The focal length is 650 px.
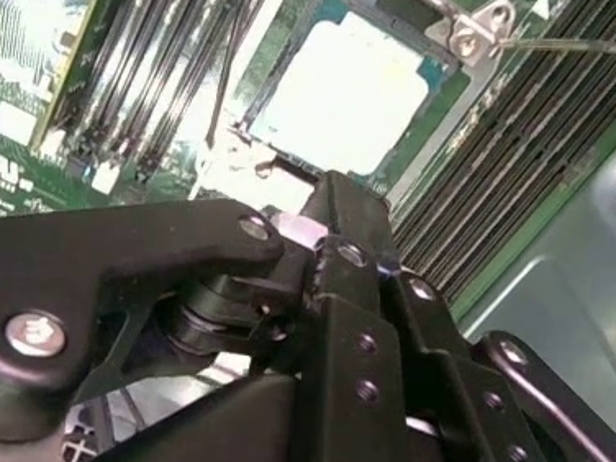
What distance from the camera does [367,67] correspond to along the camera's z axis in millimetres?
209

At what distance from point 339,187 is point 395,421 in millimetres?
84

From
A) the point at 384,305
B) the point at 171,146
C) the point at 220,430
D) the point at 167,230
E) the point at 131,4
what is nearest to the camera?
the point at 220,430

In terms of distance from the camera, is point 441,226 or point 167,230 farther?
point 441,226

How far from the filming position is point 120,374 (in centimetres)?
10.2

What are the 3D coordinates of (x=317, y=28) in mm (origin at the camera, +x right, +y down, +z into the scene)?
(3, -63, 203)

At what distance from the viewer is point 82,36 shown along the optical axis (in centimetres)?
18.1

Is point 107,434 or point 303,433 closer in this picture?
point 303,433

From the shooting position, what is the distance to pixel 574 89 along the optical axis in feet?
0.710

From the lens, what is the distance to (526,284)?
0.794 feet

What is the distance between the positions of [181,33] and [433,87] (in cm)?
8.4

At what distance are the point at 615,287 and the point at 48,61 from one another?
0.197 meters

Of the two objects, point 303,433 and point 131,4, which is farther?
point 131,4

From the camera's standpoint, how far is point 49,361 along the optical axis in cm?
6.9

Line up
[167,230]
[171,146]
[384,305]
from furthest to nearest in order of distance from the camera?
1. [171,146]
2. [384,305]
3. [167,230]

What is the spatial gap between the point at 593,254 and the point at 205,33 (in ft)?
0.481

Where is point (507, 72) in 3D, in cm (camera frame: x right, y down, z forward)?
(6.6, -5.2, 21.6)

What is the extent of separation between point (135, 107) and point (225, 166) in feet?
0.120

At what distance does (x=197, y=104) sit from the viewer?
0.223 metres

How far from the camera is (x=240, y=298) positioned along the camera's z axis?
11.2 centimetres

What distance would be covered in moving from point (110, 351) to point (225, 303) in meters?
0.021

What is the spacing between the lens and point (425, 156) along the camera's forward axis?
9.06 inches

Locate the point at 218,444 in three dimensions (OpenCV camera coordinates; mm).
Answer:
(-10, 25, 74)
